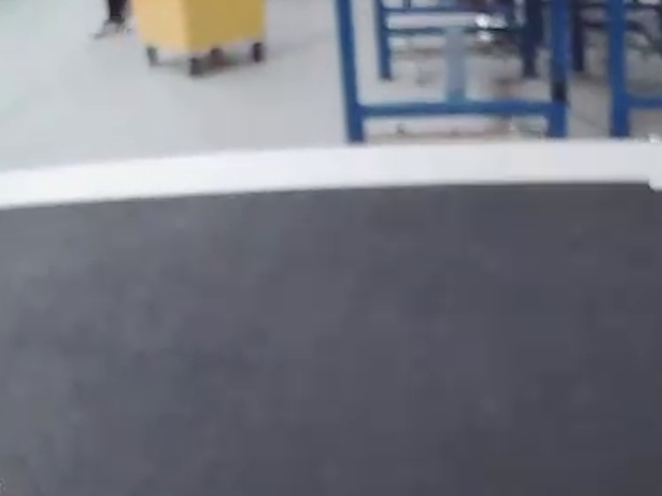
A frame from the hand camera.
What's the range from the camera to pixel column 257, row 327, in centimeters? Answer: approximately 71.3 centimeters
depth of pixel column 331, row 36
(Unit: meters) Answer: approximately 4.941 meters
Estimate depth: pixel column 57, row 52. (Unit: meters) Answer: approximately 5.220 meters
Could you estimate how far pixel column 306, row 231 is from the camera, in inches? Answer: approximately 34.4 inches
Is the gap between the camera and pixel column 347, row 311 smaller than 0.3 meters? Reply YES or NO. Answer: NO
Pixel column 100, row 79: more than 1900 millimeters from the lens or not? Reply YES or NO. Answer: YES
